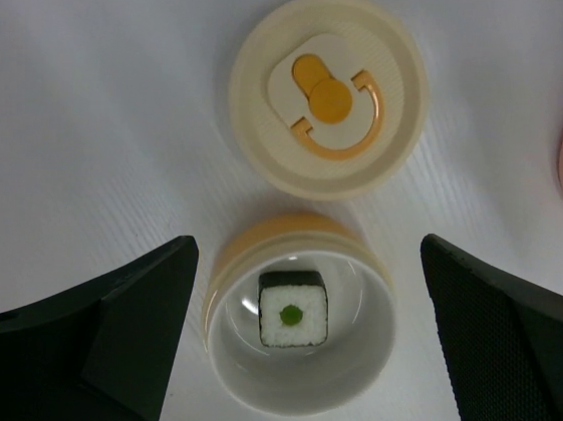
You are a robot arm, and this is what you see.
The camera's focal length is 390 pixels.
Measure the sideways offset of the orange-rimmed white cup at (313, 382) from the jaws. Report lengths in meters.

0.006 m to the right.

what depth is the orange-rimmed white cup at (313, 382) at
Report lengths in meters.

Roughly 0.250 m.

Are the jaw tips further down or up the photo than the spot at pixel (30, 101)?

Down.

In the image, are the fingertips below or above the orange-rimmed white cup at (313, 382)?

Above.

